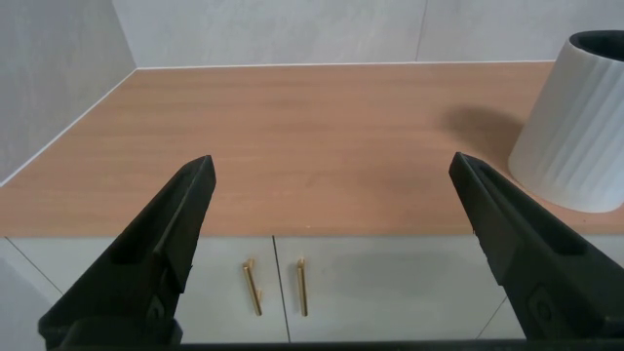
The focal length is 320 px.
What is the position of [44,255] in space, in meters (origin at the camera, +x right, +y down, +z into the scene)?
(-0.411, 0.117, 0.480)

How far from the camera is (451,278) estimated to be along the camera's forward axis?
544 mm

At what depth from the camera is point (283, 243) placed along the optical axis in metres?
0.468

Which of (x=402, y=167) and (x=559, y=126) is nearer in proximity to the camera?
(x=559, y=126)

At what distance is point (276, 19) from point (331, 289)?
26.92 inches

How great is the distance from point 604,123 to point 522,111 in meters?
0.326

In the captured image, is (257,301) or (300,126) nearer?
(257,301)

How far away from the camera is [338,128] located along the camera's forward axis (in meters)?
0.629

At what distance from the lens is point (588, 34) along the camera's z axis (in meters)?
0.418

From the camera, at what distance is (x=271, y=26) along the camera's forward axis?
84.3cm

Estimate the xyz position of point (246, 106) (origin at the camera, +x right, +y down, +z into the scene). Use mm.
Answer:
(-146, -163, 708)

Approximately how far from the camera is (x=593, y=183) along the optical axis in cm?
42.3

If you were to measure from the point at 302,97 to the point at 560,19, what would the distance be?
2.426 ft

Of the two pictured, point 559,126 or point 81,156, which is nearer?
point 559,126

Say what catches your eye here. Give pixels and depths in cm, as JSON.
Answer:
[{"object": "holder", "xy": [575, 127], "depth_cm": 39.8}]

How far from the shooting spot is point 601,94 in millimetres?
367

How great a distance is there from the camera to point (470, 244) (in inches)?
18.59

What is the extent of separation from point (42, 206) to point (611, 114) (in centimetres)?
77.7
